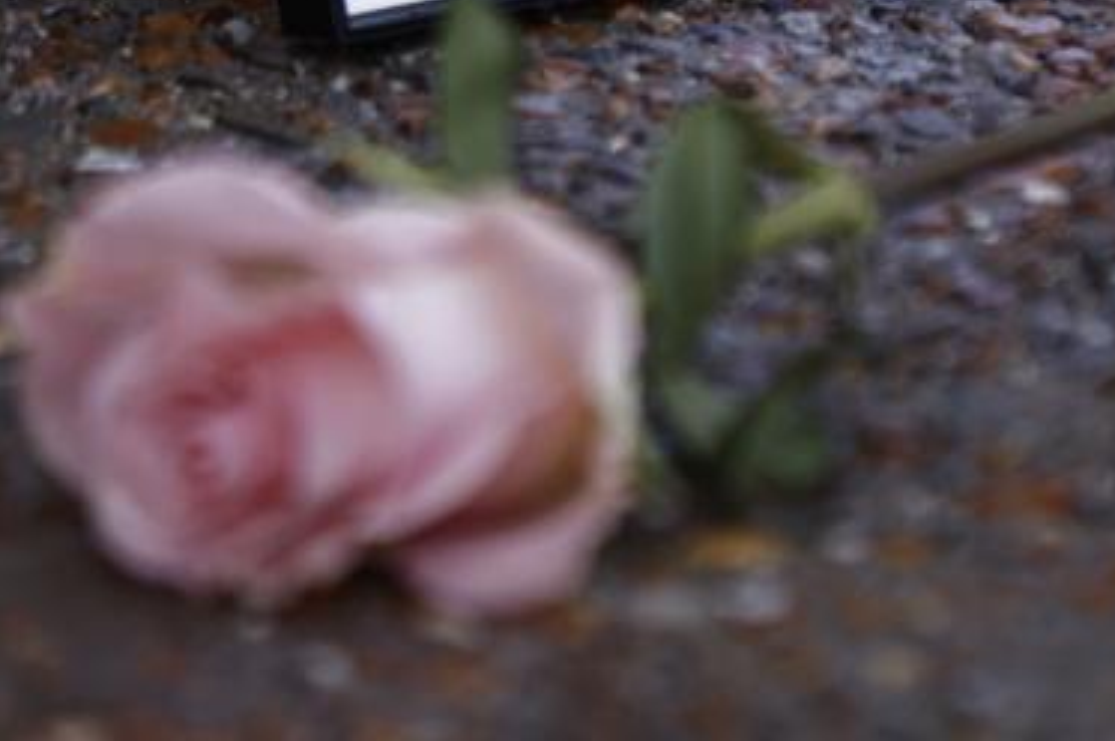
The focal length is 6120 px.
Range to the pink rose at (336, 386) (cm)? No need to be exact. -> I'd say 81 centimeters.
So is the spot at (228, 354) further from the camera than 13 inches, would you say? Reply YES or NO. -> YES
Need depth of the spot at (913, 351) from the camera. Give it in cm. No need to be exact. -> Somewhere near 89 centimeters.
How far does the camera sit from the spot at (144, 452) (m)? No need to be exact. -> Roughly 0.82 meters.
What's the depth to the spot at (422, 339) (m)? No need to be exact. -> Close to 0.80 meters.
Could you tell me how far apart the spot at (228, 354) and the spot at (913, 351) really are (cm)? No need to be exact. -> Somewhere around 12 centimeters.
